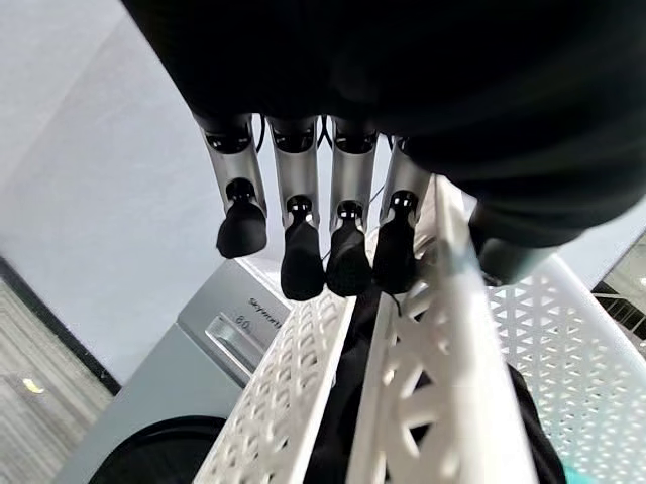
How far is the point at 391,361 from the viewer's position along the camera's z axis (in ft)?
0.305

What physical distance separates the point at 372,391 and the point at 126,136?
0.686 m

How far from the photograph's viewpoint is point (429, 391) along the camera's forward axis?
7.5 centimetres

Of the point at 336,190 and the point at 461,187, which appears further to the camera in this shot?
the point at 336,190

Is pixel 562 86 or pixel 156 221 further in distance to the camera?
pixel 156 221

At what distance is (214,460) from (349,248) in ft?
0.420

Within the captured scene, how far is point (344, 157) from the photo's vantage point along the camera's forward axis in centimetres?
10.7

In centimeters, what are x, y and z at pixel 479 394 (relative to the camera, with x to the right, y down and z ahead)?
(3.2, 2.8, 6.7)

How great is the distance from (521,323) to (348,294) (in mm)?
183

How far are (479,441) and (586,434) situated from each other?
0.915 feet

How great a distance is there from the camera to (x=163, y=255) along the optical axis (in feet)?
2.253

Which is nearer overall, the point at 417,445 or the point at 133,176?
the point at 417,445

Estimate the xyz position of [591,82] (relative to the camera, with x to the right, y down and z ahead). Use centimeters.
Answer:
(3.8, -2.6, 4.6)

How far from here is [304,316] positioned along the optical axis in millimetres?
187

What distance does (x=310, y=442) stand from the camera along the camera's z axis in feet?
0.336

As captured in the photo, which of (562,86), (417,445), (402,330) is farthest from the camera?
(402,330)

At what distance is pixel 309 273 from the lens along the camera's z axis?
107 mm

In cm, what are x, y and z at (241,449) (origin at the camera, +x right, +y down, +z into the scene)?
(-3.7, 8.0, 13.5)

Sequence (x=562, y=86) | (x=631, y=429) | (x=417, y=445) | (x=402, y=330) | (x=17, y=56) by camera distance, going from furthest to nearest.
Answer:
(x=17, y=56) → (x=631, y=429) → (x=402, y=330) → (x=417, y=445) → (x=562, y=86)

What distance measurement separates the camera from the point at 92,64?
1.772 ft

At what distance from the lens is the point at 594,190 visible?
0.202 feet

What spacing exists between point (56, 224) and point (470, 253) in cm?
81.1

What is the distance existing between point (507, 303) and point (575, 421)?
12.3 cm
